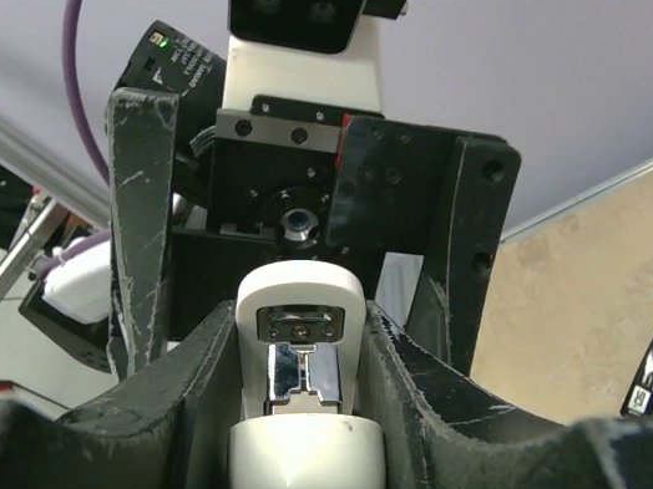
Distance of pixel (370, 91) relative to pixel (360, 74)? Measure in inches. 0.3 inches
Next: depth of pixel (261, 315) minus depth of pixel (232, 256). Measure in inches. -3.2 inches
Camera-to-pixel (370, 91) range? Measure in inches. 7.8 inches
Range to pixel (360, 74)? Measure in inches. 7.8 inches
